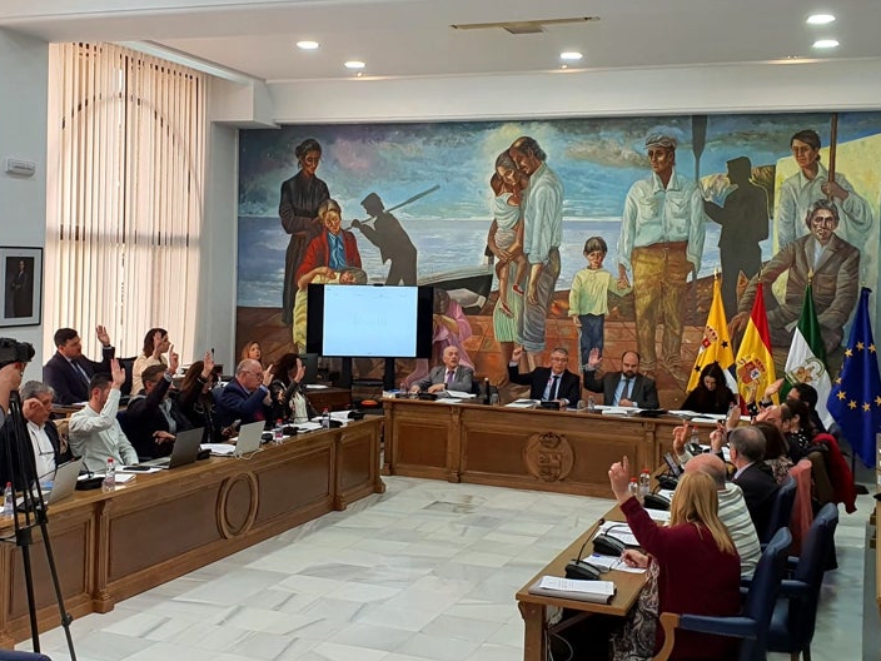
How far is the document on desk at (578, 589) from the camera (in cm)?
482.0
